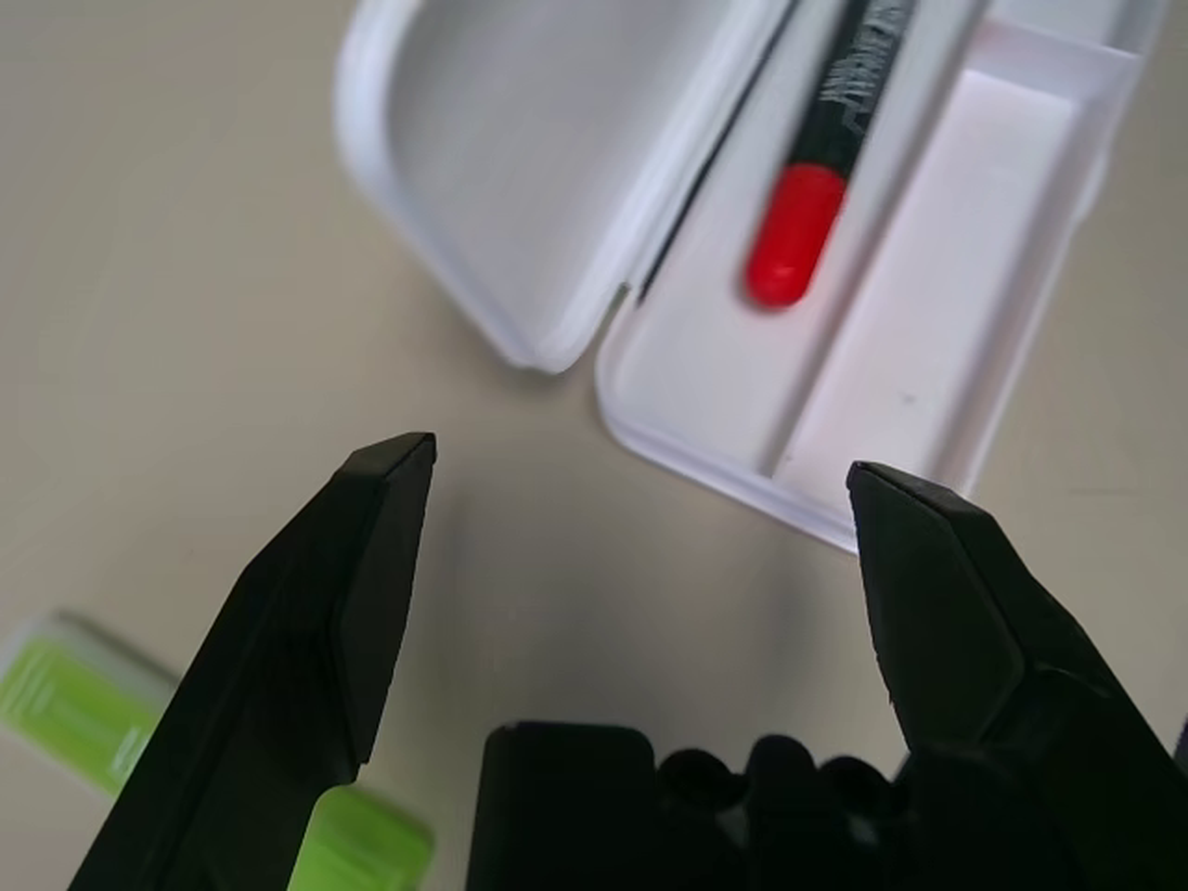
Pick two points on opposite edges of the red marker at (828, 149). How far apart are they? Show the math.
Physical span ≈ 1.5 cm
Endpoints: (798, 138), (856, 159)
Span in pixels = sqrt((856 - 798)^2 + (159 - 138)^2) = 62 px
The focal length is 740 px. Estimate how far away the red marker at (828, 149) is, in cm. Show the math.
Distance from the camera = focal length * physical span / span in pixels = 740 * 1.5 / 62 = 17.9 cm
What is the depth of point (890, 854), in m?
0.055
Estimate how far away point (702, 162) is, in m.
0.188
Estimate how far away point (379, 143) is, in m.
0.101
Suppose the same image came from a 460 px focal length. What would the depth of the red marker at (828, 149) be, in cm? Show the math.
Distance from the camera = focal length * physical span / span in pixels = 460 * 1.5 / 62 = 11.1 cm
